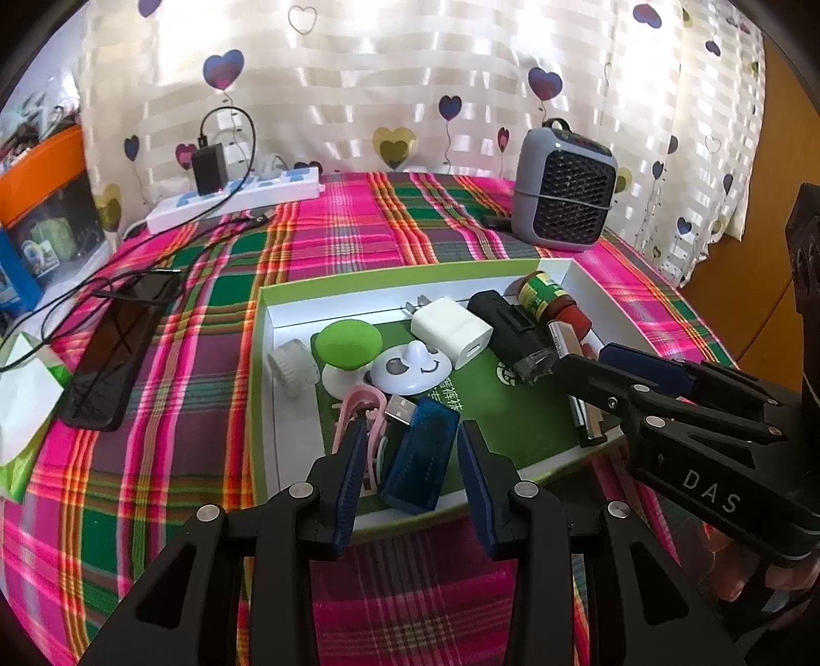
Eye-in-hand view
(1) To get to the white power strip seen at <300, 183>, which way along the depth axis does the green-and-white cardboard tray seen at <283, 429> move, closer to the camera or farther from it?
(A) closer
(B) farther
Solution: B
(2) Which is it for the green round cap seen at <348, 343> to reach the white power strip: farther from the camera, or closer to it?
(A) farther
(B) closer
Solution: A
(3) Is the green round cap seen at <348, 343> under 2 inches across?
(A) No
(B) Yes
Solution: B
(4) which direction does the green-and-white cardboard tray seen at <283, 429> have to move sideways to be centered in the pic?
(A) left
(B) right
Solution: B
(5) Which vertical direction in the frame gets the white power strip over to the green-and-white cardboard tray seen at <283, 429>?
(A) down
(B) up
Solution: A
